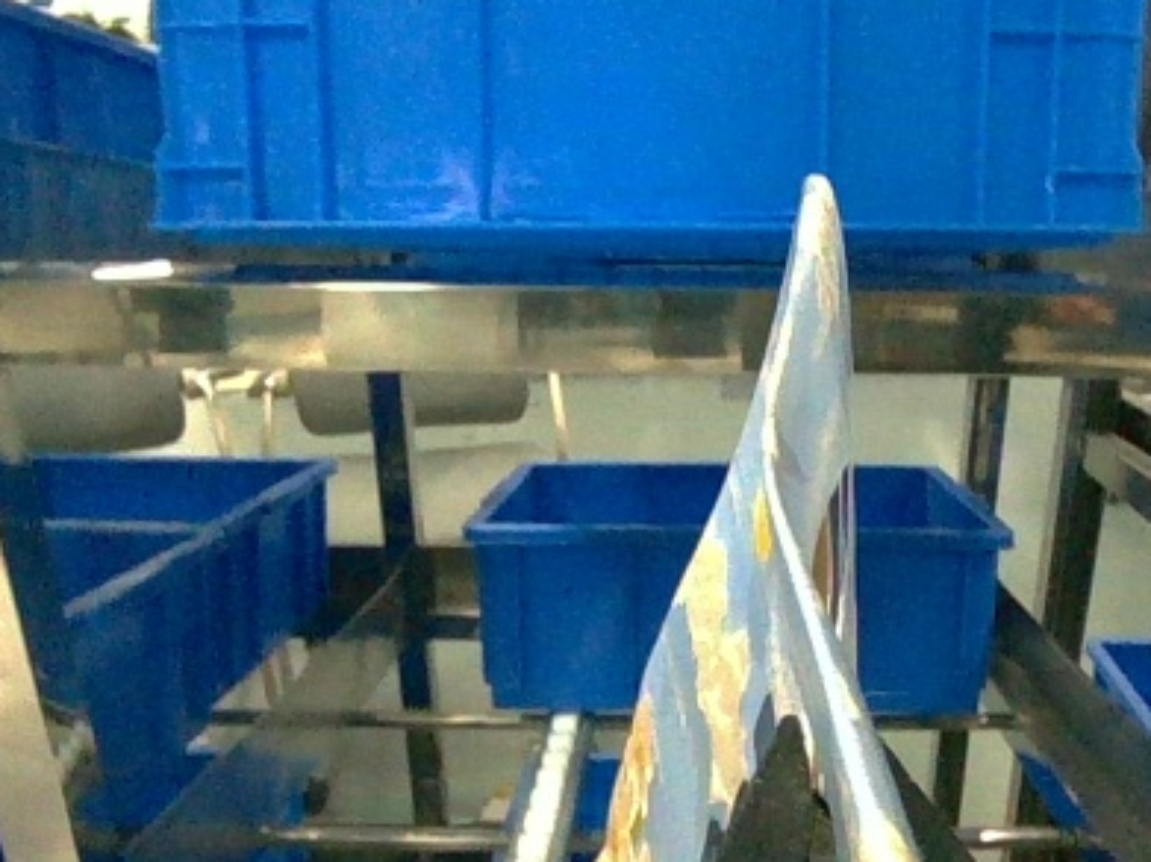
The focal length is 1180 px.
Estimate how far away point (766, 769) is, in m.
0.085
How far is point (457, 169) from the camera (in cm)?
47.2
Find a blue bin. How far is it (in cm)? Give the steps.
Pixel: (640, 16)
Edge pixels: (162, 32), (1143, 47)
Span in pixels = √((1143 − 162)² + (47 − 32)²) = 981 px
Actual span ≈ 38.7 cm
Distance from the camera = focal length × actual span ÷ span in pixels = 1180 × 38.7 ÷ 981 = 46.6 cm
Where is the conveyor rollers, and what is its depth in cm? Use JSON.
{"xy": [540, 825], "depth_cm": 84.3}
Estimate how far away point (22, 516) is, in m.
0.545
